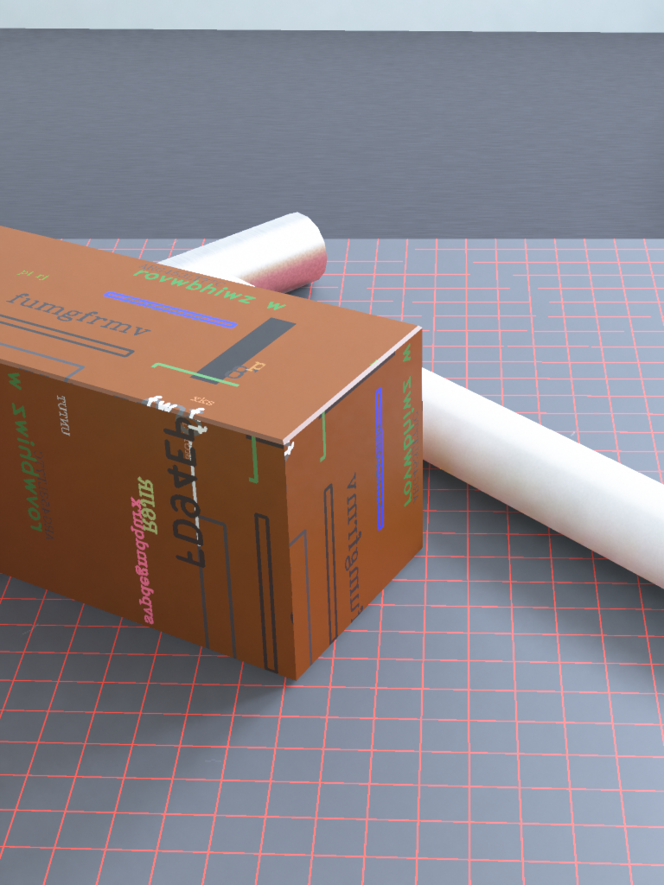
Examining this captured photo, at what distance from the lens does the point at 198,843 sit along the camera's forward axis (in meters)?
0.365

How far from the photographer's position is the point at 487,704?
0.403m

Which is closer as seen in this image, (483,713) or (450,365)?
(483,713)

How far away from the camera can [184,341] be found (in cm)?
42.0

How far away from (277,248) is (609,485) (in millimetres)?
192

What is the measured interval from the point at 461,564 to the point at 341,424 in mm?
76

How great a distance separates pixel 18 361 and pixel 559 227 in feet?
7.101

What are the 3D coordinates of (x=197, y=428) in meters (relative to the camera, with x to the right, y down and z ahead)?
(-0.032, -0.003, 0.388)

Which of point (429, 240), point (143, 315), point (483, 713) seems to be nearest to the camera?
point (483, 713)

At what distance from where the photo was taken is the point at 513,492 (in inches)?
18.19

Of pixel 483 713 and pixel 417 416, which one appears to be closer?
pixel 483 713

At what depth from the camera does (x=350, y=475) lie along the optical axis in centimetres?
41.0

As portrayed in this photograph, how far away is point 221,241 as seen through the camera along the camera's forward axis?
1.917 ft

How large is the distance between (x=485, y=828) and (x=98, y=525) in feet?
0.424

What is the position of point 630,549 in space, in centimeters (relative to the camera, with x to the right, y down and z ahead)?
(8.0, 2.8, 43.4)

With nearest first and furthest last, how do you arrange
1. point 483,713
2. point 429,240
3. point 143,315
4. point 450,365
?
point 483,713, point 143,315, point 450,365, point 429,240

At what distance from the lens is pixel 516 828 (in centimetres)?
36.6

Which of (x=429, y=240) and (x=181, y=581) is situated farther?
(x=429, y=240)

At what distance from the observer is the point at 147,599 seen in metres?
0.428

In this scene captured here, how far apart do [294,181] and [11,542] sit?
230.8 centimetres

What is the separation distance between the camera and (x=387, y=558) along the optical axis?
0.442 metres

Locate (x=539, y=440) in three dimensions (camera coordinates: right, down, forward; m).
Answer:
(0.059, -0.001, 0.461)

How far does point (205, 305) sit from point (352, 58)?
2916 mm
